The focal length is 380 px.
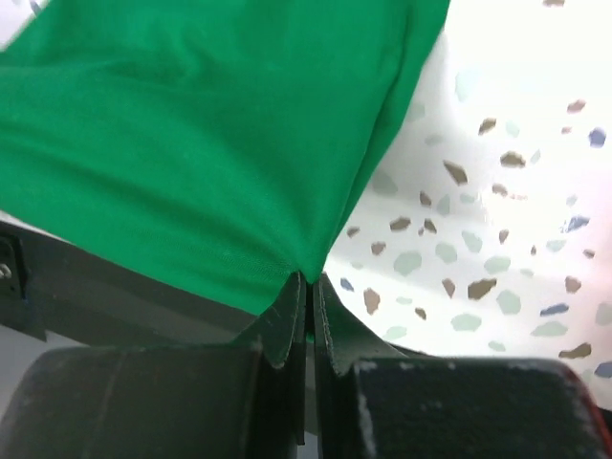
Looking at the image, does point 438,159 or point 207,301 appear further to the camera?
point 207,301

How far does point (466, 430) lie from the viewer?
0.095 feet

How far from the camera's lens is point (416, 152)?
0.229 m

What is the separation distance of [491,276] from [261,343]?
0.206 metres

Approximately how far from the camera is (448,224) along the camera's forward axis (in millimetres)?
239

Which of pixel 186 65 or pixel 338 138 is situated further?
pixel 186 65

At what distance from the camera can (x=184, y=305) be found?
32.4 centimetres

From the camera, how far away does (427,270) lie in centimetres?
25.3

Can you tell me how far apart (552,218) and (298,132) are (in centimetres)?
15.6

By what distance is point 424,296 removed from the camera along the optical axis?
0.260 m

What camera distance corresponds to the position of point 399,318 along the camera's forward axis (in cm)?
27.2

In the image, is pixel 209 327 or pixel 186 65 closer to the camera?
pixel 186 65

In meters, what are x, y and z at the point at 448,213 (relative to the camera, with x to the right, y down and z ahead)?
(0.085, -0.014, 0.236)

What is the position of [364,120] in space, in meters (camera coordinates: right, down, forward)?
(0.027, -0.061, 0.202)

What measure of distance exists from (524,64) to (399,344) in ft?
0.645

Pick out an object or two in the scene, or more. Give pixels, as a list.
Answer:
- green cloth (210, 153)

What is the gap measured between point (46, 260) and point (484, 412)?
1.402ft

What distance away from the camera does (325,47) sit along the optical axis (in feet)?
0.695
